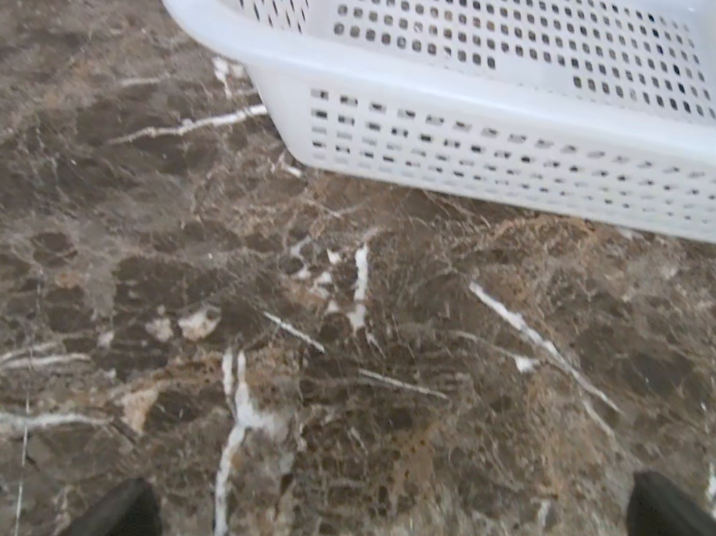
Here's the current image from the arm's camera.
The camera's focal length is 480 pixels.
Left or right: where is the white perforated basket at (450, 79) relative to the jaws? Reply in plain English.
Horizontally, the white perforated basket at (450, 79) is offset from the gripper to the right.
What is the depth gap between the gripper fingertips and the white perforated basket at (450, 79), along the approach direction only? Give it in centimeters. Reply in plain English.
Depth-wise, along the approach, the white perforated basket at (450, 79) lies in front of the fingers by 8.6 cm.
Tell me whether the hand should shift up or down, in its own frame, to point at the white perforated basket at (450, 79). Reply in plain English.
To aim directly at the white perforated basket at (450, 79), the end effector must shift, in its own frame, up.
